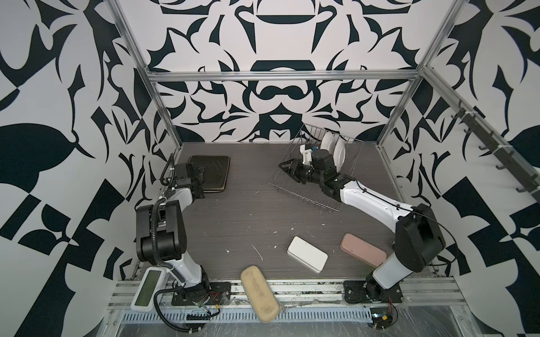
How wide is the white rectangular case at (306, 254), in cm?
7.9
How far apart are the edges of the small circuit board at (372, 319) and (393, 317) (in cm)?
7.1
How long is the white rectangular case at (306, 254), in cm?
14.3
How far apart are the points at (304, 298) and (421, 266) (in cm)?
43.7
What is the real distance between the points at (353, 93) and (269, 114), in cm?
43.7
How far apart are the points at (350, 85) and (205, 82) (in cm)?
68.9
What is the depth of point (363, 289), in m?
0.76
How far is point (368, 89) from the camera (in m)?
1.04
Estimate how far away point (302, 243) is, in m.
0.82
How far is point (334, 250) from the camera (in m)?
0.85
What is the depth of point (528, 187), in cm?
52.8
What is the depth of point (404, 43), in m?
0.88
